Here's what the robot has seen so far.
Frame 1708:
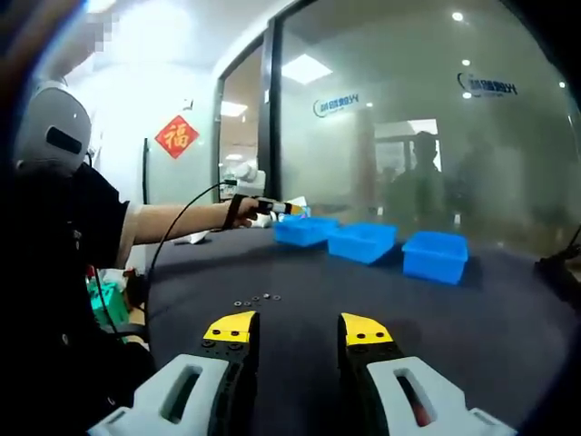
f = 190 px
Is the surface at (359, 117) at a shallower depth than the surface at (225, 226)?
no
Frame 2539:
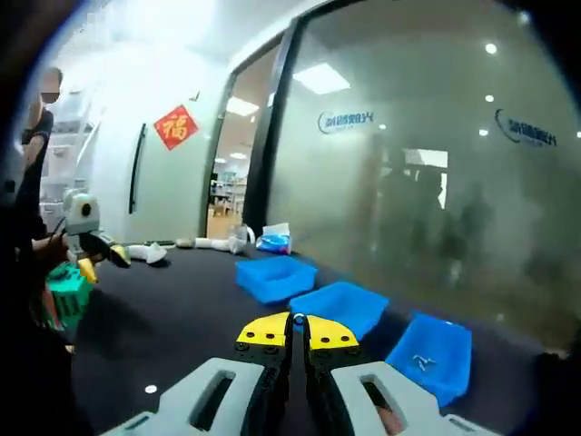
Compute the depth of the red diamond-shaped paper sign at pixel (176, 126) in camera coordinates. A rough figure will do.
approx. 129 centimetres
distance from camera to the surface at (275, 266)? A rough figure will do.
approx. 50 centimetres
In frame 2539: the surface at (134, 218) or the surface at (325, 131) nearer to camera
the surface at (325, 131)
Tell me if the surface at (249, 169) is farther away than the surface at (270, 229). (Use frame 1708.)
no
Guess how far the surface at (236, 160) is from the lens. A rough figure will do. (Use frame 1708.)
approx. 157 centimetres
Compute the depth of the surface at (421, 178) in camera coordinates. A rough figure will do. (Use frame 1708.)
approx. 53 centimetres
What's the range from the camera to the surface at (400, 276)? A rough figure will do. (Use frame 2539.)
approx. 48 centimetres
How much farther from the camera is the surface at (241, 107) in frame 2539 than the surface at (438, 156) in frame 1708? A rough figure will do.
90 centimetres
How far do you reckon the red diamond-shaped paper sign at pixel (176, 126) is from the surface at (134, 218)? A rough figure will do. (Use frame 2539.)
approx. 89 centimetres
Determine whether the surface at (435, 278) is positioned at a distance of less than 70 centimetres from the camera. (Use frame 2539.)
yes
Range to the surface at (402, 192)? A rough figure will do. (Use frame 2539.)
approx. 48 centimetres
